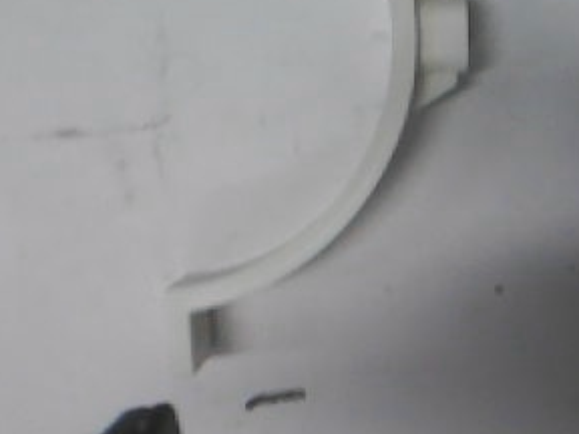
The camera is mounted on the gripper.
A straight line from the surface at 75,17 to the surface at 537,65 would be 12 centimetres long.
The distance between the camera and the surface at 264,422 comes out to 26 centimetres.
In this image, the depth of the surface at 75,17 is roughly 25 centimetres.
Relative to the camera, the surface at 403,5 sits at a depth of 23 centimetres.
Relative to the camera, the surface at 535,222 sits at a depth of 24 centimetres.
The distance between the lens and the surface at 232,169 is 25 centimetres.
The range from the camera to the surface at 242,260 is 25 centimetres.
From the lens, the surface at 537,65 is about 24 centimetres away.
